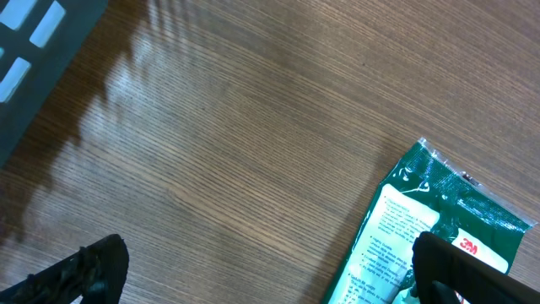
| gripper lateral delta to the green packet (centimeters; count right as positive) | 13.4 |
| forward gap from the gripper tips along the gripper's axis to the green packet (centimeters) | 11.8 |
